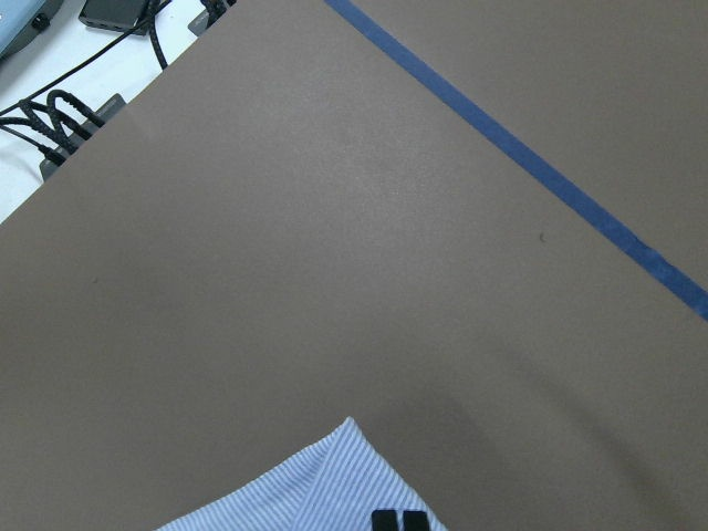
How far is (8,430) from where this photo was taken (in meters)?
0.281

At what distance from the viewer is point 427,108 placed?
27.8 centimetres

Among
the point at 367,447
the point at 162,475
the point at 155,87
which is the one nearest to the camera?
the point at 367,447

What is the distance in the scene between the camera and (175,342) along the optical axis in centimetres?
27.5

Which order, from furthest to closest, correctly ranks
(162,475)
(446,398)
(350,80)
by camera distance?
(350,80) > (162,475) > (446,398)

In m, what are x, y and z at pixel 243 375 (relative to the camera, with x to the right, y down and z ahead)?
(-0.057, 0.057, 0.262)

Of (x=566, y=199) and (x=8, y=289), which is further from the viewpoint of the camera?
(x=8, y=289)

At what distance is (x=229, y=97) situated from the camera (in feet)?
1.009

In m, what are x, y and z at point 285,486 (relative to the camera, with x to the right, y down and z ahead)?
(-0.032, 0.103, 0.238)

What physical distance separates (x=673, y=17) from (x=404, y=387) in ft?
0.767

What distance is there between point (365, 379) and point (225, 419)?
75mm

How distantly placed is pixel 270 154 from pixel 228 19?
10.2cm

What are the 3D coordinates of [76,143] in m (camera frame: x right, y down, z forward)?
(-0.232, -0.101, 0.426)

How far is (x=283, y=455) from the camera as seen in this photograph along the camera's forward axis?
24.7 cm

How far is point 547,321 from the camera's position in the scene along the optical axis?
9.33 inches

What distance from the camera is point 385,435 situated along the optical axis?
0.238 meters

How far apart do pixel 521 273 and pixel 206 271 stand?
166 millimetres

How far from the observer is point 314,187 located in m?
0.281

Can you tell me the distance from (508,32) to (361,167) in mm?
109

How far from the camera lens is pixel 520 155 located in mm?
260

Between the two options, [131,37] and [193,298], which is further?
[131,37]

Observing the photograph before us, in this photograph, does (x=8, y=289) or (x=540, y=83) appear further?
(x=8, y=289)

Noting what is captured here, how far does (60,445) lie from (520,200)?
0.273 meters
